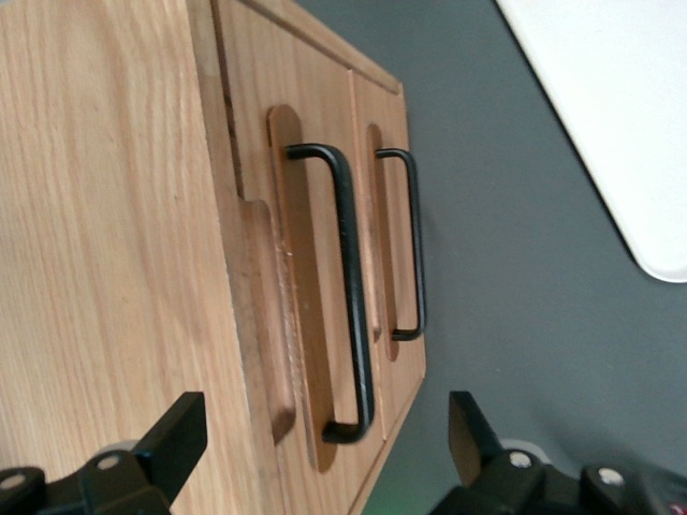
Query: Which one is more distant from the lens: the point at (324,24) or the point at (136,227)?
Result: The point at (324,24).
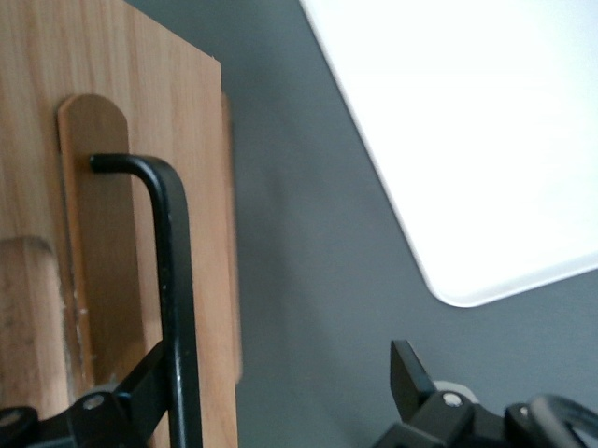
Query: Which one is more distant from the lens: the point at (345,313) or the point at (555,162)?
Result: The point at (345,313).
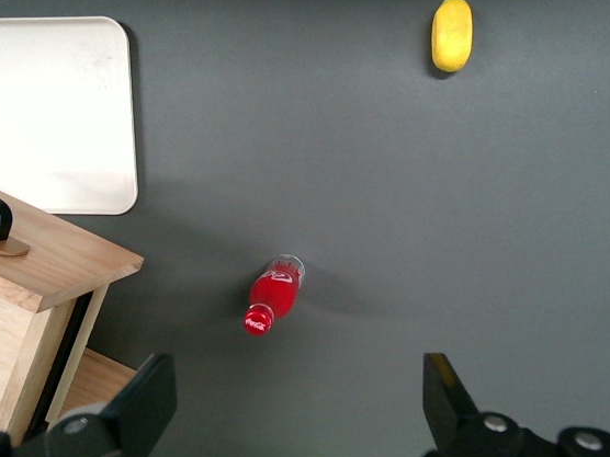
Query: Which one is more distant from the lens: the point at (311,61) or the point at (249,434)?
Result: The point at (249,434).
